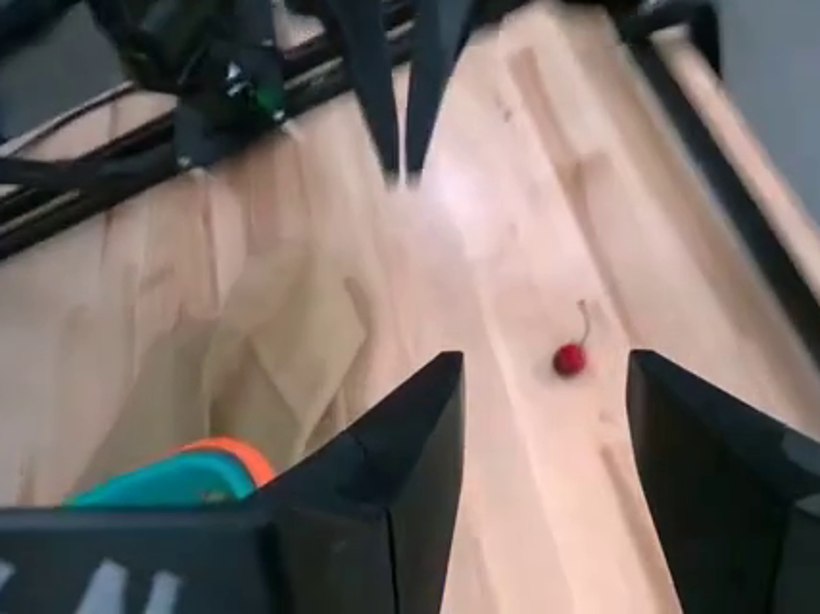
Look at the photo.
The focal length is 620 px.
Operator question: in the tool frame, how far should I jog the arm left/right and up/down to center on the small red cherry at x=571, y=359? It's 40 millimetres to the right and 146 millimetres down.
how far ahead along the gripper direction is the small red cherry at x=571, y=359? About 271 millimetres, forward only.
